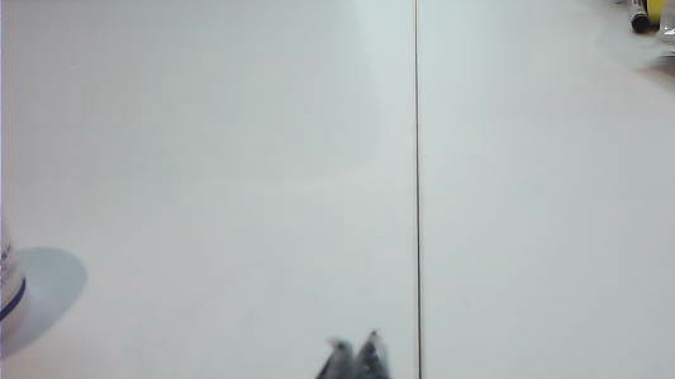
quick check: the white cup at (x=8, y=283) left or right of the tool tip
The answer is left.

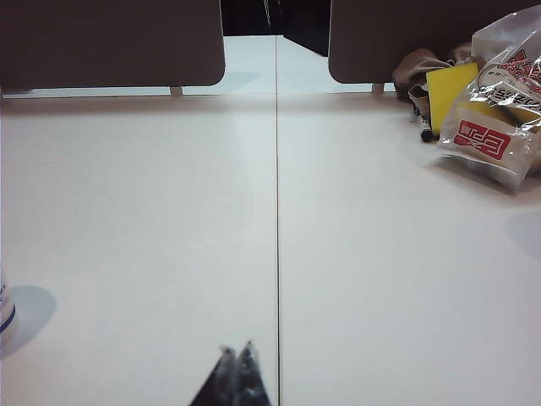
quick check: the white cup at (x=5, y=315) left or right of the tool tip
The answer is left.

